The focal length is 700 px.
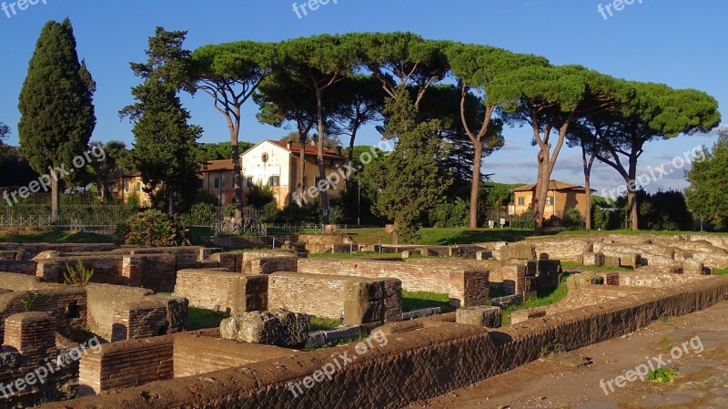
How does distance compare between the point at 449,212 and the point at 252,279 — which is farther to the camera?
the point at 449,212

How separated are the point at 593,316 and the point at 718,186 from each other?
35.5 meters

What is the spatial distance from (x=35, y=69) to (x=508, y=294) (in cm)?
2716

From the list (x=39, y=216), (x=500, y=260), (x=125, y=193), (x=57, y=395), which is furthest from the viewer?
(x=125, y=193)

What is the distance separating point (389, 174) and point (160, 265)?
51.5ft

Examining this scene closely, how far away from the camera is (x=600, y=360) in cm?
728

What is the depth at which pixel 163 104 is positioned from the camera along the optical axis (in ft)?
112

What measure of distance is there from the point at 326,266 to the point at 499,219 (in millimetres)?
35603

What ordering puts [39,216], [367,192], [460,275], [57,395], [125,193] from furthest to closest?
[125,193]
[367,192]
[39,216]
[460,275]
[57,395]

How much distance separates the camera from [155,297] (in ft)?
28.0

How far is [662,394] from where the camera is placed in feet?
19.1

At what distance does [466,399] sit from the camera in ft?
18.7

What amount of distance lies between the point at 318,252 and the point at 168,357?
1811 centimetres

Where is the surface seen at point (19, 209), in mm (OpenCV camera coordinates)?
(-16233, 257, 32969)

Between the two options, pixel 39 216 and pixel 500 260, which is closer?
pixel 500 260

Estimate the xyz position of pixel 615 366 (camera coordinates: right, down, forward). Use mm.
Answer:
(2528, 1627, 7027)

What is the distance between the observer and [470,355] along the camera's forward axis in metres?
6.14

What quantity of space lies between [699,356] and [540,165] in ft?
103

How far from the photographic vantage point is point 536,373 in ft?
21.6

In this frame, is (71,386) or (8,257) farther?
(8,257)

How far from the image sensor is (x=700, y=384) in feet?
19.7

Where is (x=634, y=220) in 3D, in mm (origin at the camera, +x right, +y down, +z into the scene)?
(16665, 1008, 43062)

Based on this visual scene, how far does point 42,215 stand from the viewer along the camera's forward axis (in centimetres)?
3253
